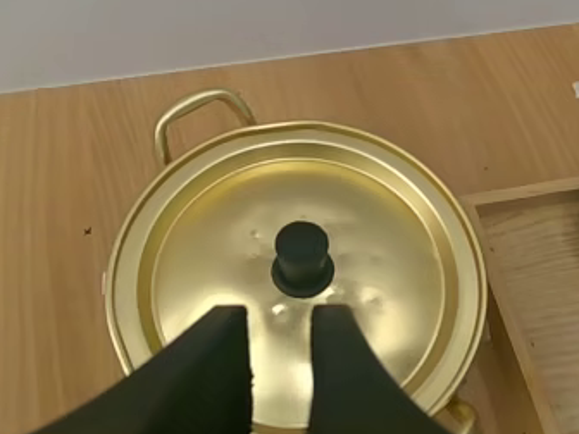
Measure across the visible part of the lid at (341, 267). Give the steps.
Actual span ≈ 16.8 cm
Edges: (119, 356), (465, 219)
Apparent span = √((465 − 119)² + (356 − 219)²) = 372 px
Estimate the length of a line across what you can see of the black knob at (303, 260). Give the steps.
Actual span ≈ 3.3 cm
Edges: (303, 223), (303, 297)
Apparent span = 297 − 223 = 74 px
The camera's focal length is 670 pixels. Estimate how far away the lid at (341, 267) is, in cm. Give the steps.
Depth = focal length × actual span / apparent span = 670 × 16.8 / 372 = 30.3 cm
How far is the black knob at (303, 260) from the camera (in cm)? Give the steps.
Depth = focal length × actual span / apparent span = 670 × 3.3 / 74 = 29.9 cm
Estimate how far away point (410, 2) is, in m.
0.47
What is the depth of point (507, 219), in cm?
40.4
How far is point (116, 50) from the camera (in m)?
0.44
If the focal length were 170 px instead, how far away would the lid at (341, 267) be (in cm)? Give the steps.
Depth = focal length × actual span / apparent span = 170 × 16.8 / 372 = 7.7 cm
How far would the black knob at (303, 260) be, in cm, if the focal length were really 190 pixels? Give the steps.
Depth = focal length × actual span / apparent span = 190 × 3.3 / 74 = 8.5 cm
